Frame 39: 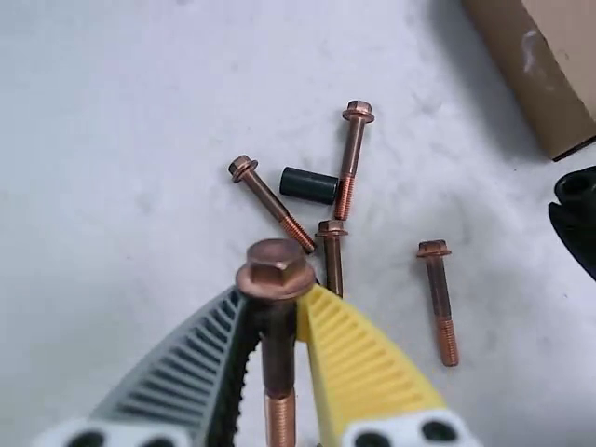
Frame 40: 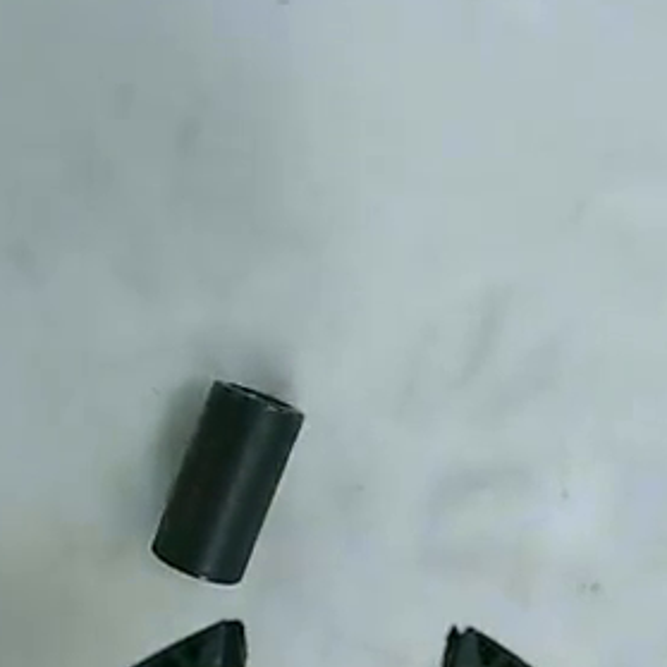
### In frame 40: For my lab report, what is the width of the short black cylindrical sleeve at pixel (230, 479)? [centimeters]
1.8

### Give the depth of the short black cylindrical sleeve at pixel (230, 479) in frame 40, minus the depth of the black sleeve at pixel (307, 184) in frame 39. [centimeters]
-7.2

